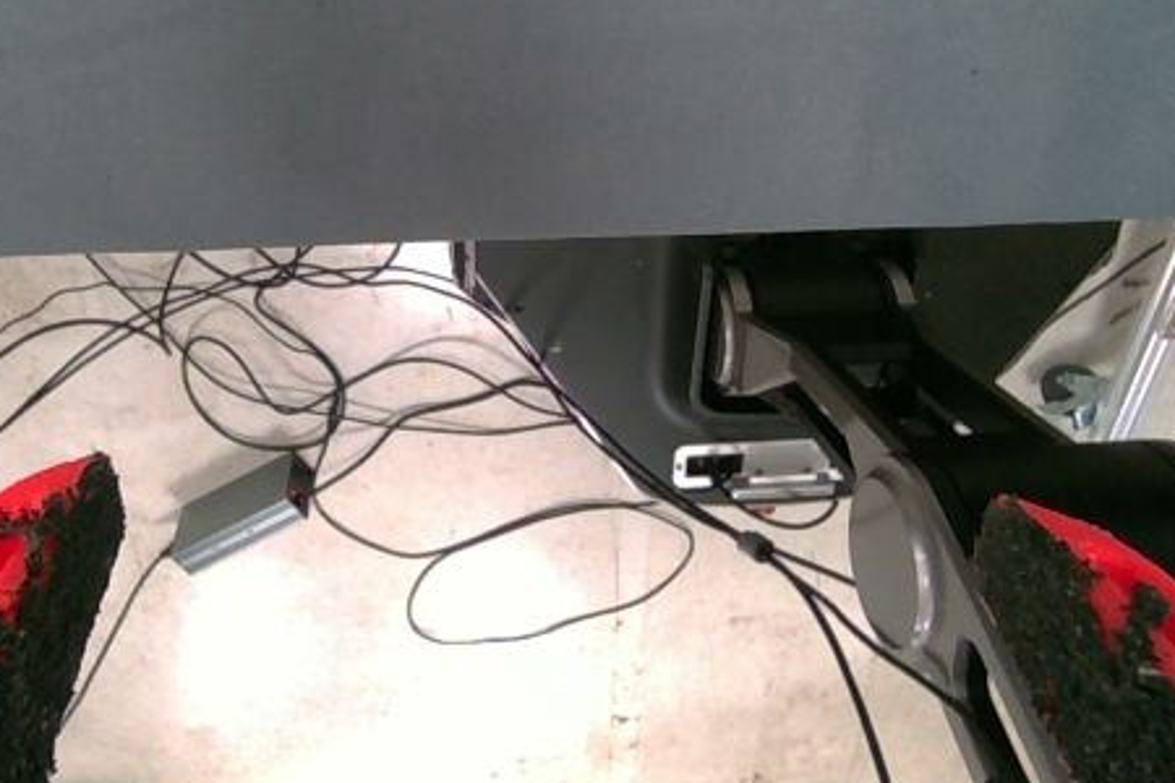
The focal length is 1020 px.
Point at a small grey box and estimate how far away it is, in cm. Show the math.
Pixel: (259, 505)
Opposite edges: (173, 545), (311, 476)
Span in pixels = √((311 − 173)² + (545 − 476)²) = 154 px
Physical span ≈ 21.3 cm
Distance = focal length × physical span / span in pixels = 1020 × 21.3 / 154 = 141.1 cm
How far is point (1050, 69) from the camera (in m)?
0.25
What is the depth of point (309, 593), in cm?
155.0
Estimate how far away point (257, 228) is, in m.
0.26
